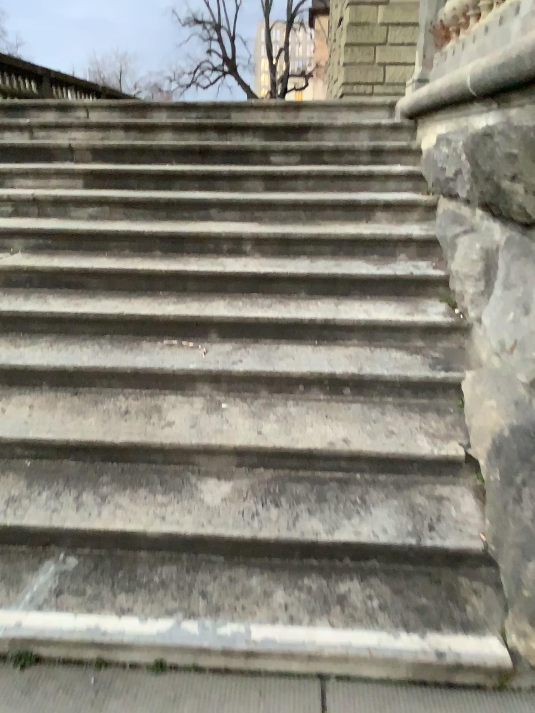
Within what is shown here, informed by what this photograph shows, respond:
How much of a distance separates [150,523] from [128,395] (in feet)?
2.28

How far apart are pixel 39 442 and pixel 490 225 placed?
6.36 feet

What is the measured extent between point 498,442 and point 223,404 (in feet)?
3.52

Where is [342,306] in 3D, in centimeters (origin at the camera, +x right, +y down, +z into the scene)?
(38, -21, 289)

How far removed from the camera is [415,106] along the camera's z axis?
11.8ft

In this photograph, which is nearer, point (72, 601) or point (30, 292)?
point (72, 601)

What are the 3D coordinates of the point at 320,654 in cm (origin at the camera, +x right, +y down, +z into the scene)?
(15, 84, 162)

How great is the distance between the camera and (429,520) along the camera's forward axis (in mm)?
2008

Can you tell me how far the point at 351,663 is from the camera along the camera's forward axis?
162 cm

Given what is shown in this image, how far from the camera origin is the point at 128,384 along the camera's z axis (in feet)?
8.44

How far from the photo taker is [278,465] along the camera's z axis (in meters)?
2.26

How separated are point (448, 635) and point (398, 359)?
117cm

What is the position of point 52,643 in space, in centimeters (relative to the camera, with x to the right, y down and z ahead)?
(-62, 86, 172)

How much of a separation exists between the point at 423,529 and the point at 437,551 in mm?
90

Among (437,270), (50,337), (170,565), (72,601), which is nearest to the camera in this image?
(72,601)

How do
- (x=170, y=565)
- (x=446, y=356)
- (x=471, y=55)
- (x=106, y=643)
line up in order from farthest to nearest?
(x=471, y=55)
(x=446, y=356)
(x=170, y=565)
(x=106, y=643)

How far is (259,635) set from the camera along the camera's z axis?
1.67 meters

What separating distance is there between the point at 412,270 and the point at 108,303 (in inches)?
60.7

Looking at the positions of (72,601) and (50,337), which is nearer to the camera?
(72,601)

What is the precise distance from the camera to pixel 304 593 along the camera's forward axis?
184 cm

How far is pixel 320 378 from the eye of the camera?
254cm

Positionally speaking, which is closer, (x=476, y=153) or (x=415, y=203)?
(x=476, y=153)

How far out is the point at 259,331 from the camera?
2.81 meters
